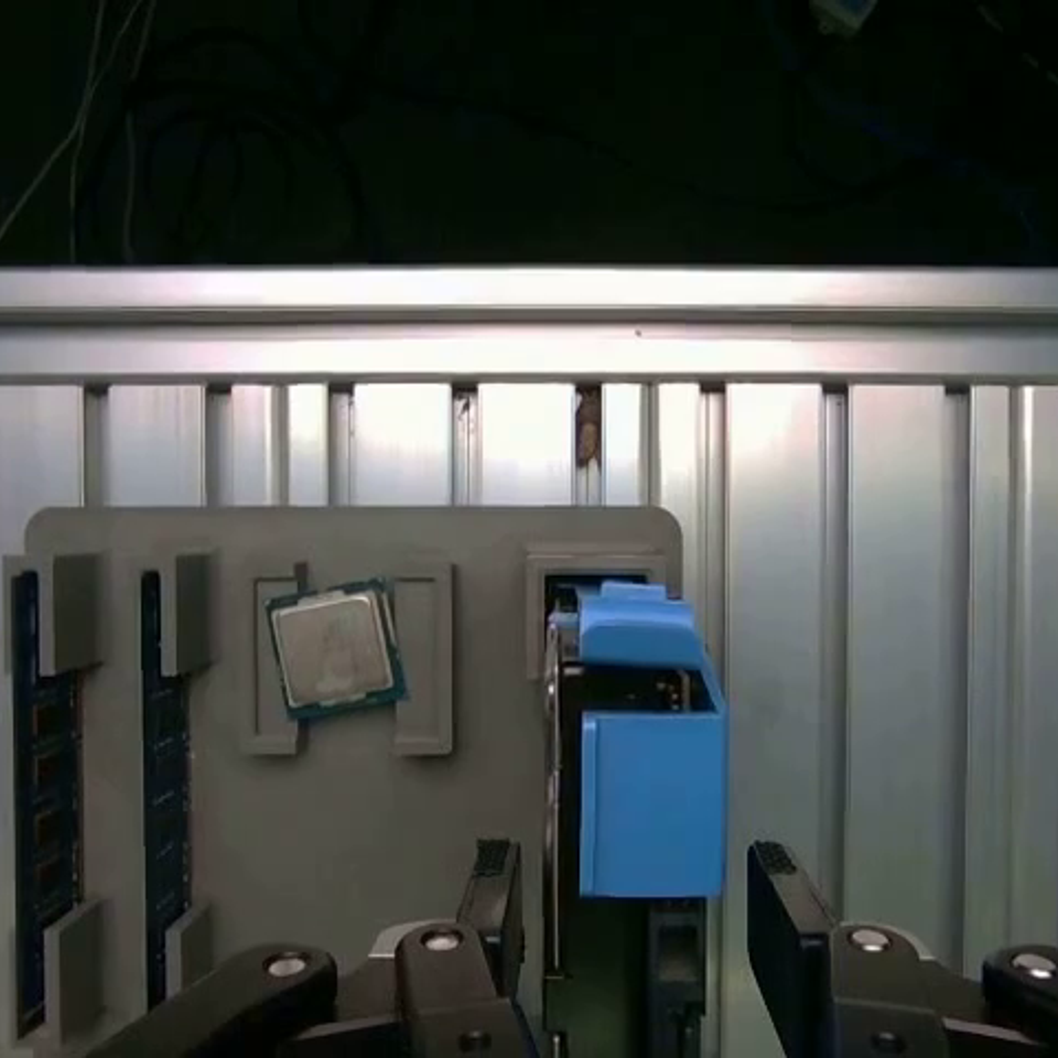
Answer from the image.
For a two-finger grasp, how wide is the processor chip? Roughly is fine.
37 mm

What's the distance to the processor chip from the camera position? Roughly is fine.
261 mm

